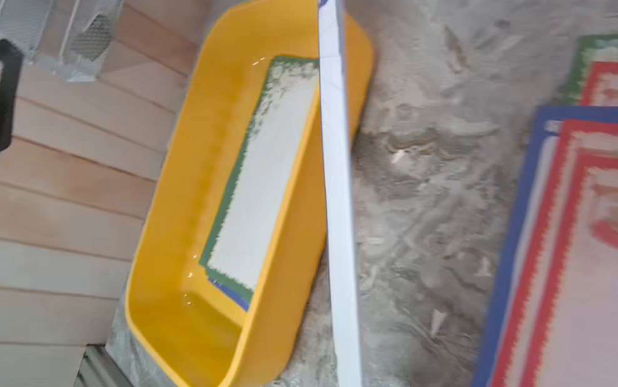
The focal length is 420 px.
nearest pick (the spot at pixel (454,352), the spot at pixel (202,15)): the spot at pixel (454,352)
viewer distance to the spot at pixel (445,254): 29.5 centimeters
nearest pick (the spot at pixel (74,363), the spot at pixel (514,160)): the spot at pixel (514,160)
